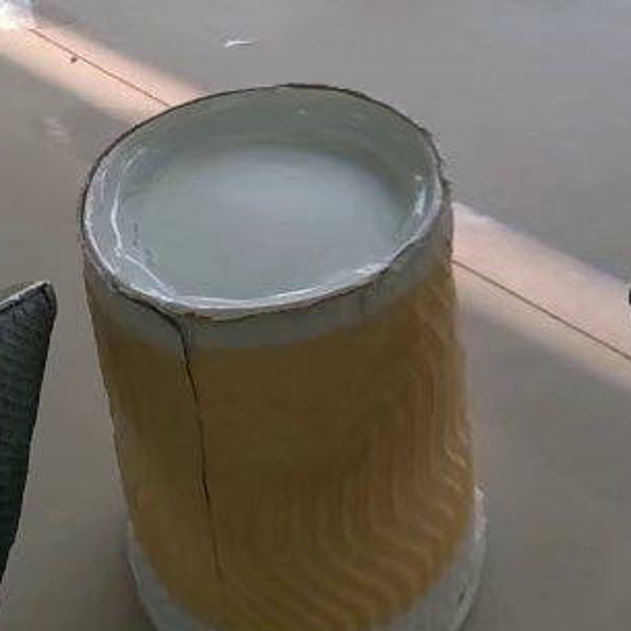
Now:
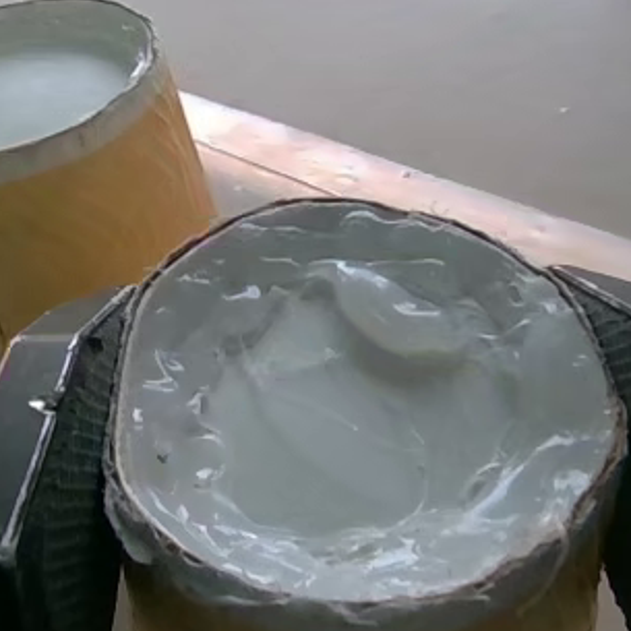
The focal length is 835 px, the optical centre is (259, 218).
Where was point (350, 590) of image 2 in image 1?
out of view
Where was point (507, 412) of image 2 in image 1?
out of view
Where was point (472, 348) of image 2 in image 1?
out of view
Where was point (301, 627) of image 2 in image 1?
out of view
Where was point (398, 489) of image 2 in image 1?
out of view
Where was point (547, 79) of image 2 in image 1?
out of view
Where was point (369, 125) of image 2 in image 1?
[594, 231]
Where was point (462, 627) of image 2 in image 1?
out of view
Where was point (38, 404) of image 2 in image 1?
on the gripper
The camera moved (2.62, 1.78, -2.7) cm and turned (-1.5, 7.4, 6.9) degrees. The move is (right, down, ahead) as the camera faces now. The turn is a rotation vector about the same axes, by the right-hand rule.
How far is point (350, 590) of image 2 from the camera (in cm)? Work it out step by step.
Match in image 1: out of view, so can't triangulate
Depth ≈ 6.5 cm
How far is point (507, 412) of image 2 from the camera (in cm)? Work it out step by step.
Match in image 1: out of view, so can't triangulate
Depth ≈ 7.8 cm
